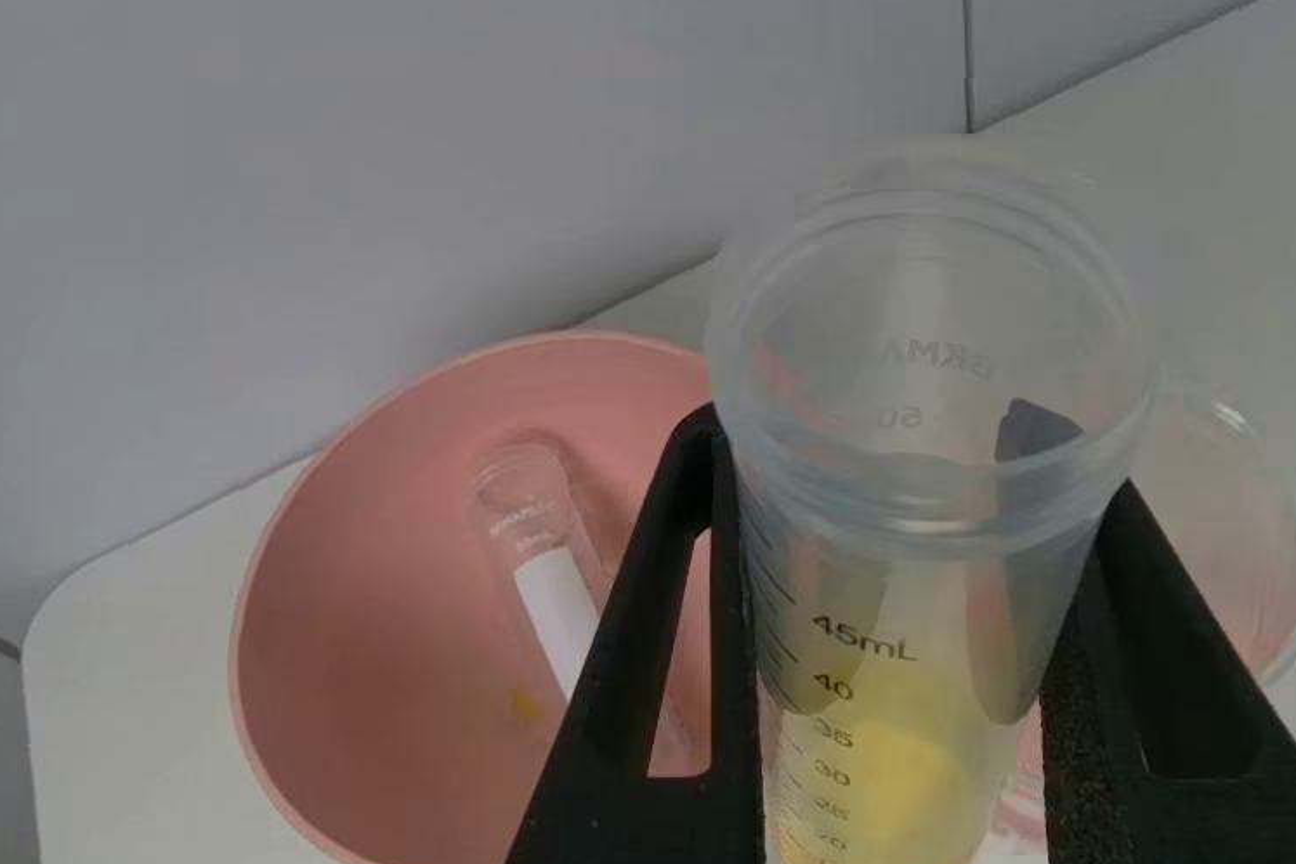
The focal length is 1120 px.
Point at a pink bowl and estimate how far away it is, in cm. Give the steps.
Pixel: (379, 724)
Opposite edges: (317, 845), (544, 335)
Size in pixels = √((544 - 317)² + (845 - 335)²) = 558 px
Physical size ≈ 14.2 cm
Distance from the camera = focal length · physical size / size in pixels = 1120 · 14.2 / 558 = 28.5 cm
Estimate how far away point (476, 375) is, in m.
0.32
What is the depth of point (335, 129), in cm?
31.1
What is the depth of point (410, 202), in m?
0.34
